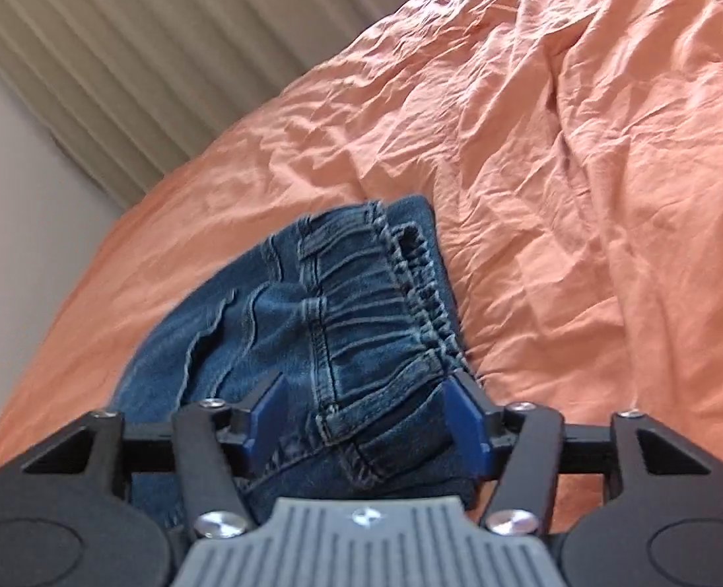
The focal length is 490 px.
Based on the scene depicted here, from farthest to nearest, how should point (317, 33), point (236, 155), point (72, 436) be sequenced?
1. point (317, 33)
2. point (236, 155)
3. point (72, 436)

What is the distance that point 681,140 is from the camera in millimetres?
221

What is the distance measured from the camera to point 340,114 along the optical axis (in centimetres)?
61.7

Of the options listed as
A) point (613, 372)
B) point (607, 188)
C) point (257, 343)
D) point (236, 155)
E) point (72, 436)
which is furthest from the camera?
point (236, 155)

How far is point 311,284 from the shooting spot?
0.284m

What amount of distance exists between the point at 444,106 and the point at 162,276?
0.419 meters

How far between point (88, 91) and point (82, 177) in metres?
0.375

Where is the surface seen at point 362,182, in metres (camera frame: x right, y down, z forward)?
(0.001, -0.096, 0.421)

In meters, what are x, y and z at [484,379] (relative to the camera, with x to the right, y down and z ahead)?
(0.056, 0.040, 0.217)

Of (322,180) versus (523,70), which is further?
(322,180)

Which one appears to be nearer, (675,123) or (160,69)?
(675,123)

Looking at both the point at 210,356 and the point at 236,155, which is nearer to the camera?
the point at 210,356

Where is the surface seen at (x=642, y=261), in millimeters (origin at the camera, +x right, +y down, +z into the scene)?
(123, -12, 190)

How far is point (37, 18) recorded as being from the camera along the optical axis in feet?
4.537

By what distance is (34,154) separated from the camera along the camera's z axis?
1589 mm

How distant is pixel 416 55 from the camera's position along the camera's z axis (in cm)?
59.3

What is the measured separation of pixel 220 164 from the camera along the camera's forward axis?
0.871m

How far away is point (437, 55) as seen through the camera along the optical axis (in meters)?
0.587

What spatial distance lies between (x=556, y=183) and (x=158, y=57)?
1.653 metres

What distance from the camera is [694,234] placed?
0.177 meters

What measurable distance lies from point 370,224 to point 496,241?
0.074 m

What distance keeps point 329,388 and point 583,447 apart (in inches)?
5.83
